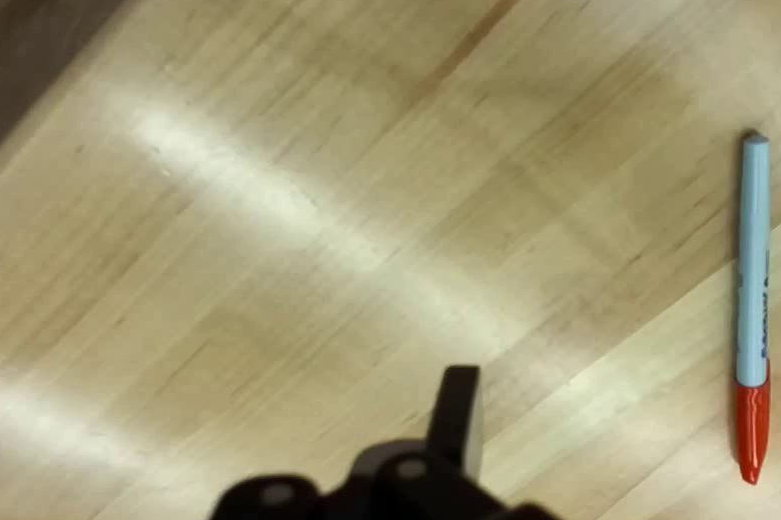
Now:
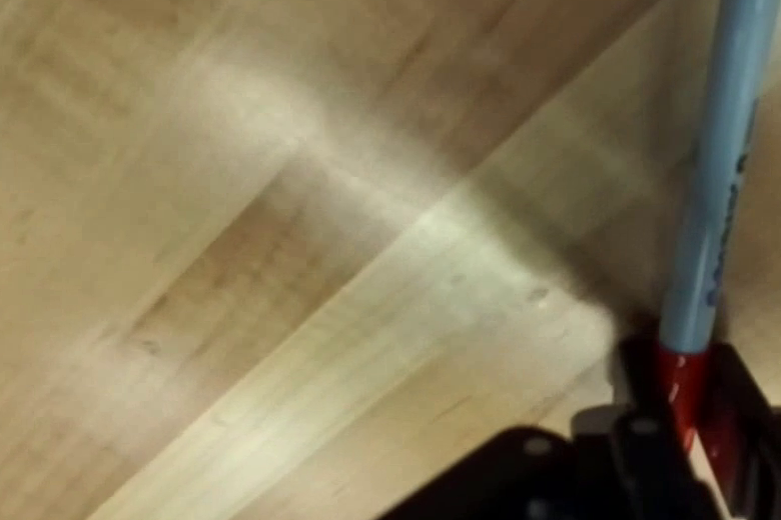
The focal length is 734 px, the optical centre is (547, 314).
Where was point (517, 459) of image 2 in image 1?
on the gripper
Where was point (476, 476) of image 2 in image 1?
on the gripper
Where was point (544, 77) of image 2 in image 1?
[701, 270]
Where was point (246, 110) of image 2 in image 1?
[533, 290]
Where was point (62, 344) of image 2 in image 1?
[379, 424]
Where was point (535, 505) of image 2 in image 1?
on the gripper
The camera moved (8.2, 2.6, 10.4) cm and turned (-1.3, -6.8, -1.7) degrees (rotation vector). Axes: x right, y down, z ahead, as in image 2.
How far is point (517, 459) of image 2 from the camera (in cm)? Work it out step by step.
Same point in image 1: it moves with the camera, so can't triangulate
Estimated depth ≈ 11.4 cm
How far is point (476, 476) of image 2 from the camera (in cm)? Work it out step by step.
Same point in image 1: it moves with the camera, so can't triangulate
Estimated depth ≈ 11.0 cm
